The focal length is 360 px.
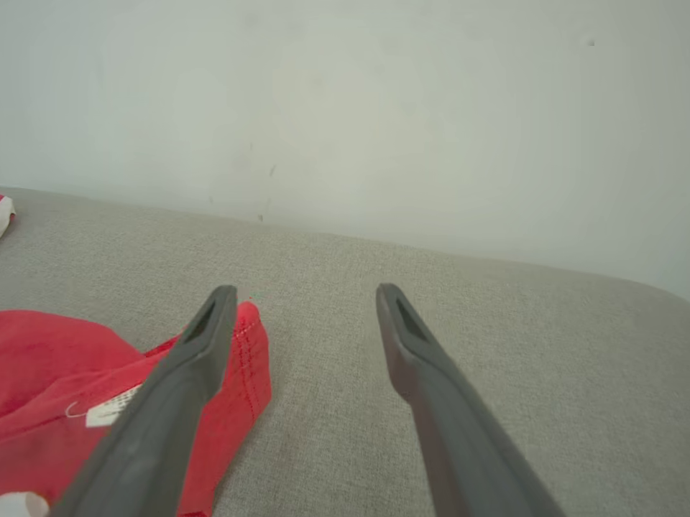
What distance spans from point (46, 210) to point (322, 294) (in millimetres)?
375

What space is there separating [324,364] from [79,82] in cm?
57.2

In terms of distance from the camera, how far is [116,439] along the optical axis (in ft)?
0.191

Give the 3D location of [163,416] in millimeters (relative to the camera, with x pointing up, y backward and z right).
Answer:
(-31, -65, -35)

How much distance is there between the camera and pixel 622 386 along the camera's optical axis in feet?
0.897

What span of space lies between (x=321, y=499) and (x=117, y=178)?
62.0 cm

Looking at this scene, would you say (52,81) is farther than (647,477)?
Yes

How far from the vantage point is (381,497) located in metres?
0.196

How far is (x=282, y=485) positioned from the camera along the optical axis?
0.193m

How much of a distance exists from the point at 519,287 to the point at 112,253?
0.405 m

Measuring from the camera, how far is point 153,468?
58mm

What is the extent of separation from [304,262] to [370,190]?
222 millimetres

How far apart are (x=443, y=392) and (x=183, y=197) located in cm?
61.5

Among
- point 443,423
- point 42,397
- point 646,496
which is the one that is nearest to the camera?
point 443,423

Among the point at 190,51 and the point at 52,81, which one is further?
the point at 52,81

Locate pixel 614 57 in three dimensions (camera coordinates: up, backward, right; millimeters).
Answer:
(220, -394, 295)

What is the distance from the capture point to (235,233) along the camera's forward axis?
38.8cm

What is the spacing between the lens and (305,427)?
0.718 ft

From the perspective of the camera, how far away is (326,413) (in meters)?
0.228

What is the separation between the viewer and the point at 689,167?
0.449 meters

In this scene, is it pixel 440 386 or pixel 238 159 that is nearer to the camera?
pixel 440 386

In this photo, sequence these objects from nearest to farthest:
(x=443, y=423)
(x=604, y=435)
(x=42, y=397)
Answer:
(x=443, y=423)
(x=42, y=397)
(x=604, y=435)

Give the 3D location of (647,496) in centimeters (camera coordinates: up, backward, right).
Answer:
(-14.1, -21.2, 17.9)
